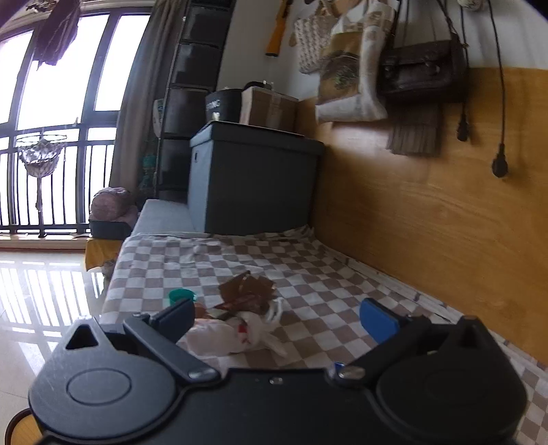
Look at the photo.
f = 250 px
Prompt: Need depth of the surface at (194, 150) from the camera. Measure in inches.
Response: 42.8 in

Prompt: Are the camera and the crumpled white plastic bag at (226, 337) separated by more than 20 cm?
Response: Yes

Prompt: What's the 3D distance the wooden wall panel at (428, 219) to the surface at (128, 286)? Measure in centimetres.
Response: 62.5 cm

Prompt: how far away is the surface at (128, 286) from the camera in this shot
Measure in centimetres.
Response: 42.0 cm

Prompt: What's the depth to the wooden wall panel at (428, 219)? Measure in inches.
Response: 18.9 in

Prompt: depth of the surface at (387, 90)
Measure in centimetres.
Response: 45.0 cm

